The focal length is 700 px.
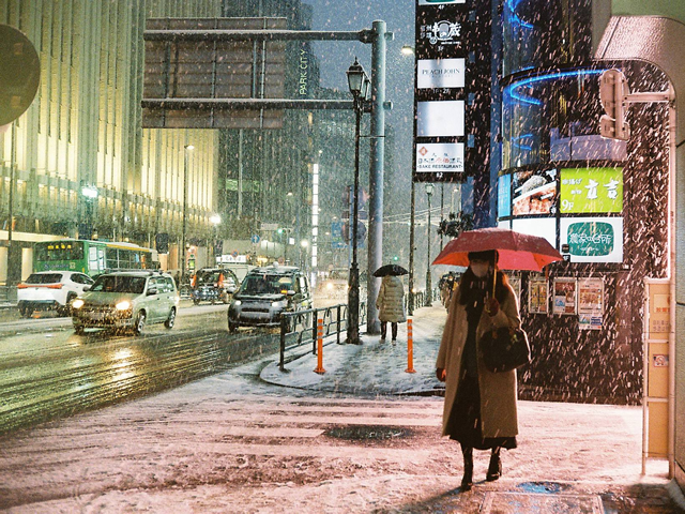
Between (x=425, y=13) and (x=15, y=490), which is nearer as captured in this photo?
(x=15, y=490)

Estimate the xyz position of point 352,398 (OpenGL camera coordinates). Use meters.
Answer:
(0.15, -2.13, -10.53)

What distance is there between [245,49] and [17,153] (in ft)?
114

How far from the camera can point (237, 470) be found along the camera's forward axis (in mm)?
6281

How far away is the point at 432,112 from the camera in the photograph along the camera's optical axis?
62.2ft

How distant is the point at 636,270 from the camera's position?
11.6 m

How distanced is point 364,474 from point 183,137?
244 ft

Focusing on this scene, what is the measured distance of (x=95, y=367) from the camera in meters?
13.5

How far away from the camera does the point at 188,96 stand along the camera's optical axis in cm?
1983

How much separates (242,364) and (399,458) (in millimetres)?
8368

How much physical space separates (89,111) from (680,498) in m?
59.4

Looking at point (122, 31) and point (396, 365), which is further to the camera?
point (122, 31)

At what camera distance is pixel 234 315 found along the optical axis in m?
22.1

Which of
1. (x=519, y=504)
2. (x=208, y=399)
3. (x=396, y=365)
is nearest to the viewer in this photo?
(x=519, y=504)

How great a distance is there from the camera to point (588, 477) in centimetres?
616

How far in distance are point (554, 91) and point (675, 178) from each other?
8944 mm

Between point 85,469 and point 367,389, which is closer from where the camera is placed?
point 85,469

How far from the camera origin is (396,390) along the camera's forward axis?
11.1m

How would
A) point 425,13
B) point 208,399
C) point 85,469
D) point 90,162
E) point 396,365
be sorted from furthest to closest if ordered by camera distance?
point 90,162 > point 425,13 > point 396,365 > point 208,399 > point 85,469

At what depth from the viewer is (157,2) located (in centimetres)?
6900

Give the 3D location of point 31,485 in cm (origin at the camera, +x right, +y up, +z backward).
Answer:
(-255, -187, -575)

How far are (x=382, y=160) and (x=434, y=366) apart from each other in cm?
917

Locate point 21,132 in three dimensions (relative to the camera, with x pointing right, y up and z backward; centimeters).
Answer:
(-2216, 862, -4853)
